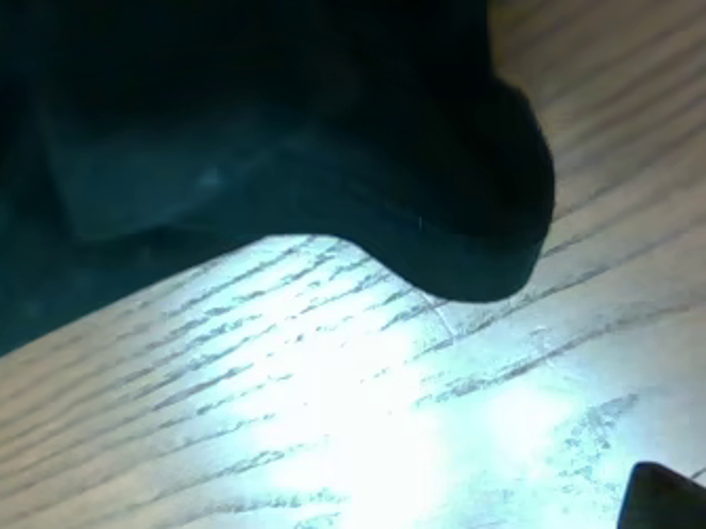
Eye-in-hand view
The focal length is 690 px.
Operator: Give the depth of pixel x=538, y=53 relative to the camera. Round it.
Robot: 13 cm
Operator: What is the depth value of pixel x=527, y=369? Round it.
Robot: 16 cm
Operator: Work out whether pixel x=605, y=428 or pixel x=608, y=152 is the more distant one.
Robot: pixel x=605, y=428
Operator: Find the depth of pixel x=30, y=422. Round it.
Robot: 17 cm
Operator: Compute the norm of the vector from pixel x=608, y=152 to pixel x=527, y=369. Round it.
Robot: 5 cm
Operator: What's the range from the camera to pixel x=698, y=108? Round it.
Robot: 14 cm
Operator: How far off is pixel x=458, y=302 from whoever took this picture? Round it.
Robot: 15 cm
